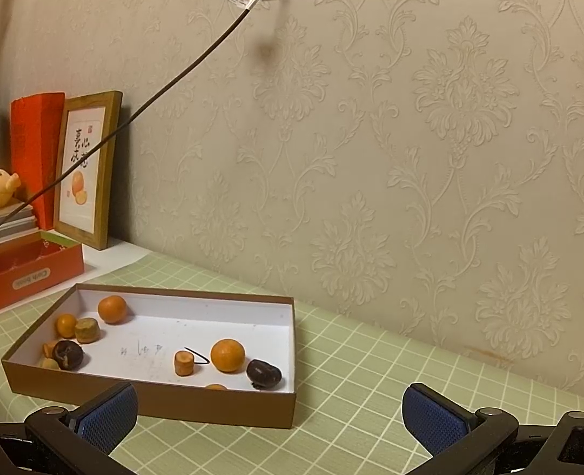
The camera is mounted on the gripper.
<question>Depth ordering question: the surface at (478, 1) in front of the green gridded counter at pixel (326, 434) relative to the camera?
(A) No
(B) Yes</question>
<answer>(A)</answer>
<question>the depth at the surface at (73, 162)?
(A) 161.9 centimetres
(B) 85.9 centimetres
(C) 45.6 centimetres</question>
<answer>(B)</answer>
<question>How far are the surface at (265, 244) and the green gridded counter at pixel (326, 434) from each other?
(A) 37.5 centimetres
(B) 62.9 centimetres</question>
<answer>(A)</answer>
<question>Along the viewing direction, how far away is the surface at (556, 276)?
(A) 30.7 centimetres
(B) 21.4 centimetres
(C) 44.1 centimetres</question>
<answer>(C)</answer>
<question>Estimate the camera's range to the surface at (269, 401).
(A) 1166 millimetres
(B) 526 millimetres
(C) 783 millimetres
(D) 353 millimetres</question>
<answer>(D)</answer>
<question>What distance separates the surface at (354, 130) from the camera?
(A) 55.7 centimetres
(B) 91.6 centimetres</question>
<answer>(A)</answer>
